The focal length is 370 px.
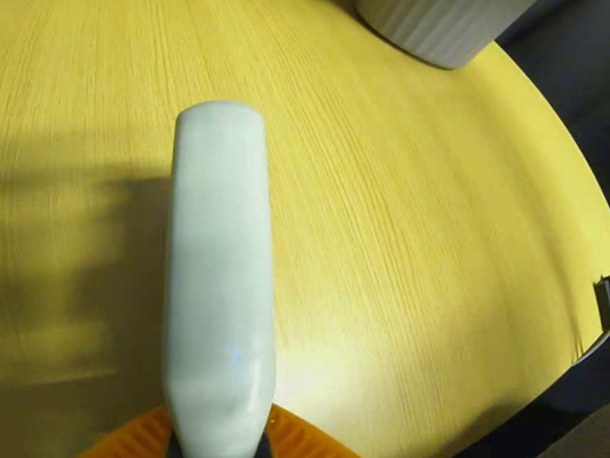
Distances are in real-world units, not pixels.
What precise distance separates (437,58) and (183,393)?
0.45 meters

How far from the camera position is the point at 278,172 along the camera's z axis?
0.25 m

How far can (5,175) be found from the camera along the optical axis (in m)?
0.17

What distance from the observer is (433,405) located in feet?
0.74

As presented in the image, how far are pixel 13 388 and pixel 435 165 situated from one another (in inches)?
14.23

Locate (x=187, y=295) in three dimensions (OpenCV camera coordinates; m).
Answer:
(-0.033, 0.022, 0.098)

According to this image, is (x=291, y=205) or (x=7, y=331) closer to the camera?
(x=7, y=331)

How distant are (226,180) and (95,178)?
134 mm

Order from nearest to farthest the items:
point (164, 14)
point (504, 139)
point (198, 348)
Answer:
point (198, 348) < point (164, 14) < point (504, 139)

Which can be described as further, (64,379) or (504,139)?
(504,139)

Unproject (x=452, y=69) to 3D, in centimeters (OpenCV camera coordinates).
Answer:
(20.7, -23.1, 41.4)

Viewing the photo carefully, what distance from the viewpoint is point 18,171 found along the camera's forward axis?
0.586 feet

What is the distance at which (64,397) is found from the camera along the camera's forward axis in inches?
5.73

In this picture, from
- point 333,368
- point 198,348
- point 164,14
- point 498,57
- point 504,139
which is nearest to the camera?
point 198,348

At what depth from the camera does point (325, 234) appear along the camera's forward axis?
0.24 meters

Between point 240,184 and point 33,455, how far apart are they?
0.663ft

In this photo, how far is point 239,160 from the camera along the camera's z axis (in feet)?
0.39

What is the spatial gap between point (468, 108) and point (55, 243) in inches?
17.01

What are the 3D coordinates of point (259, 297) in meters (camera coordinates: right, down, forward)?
(-0.013, 0.022, 0.104)

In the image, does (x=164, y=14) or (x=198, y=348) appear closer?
(x=198, y=348)

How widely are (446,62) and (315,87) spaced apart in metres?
0.22

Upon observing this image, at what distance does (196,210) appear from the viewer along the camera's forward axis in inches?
4.27

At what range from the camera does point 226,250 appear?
0.10m
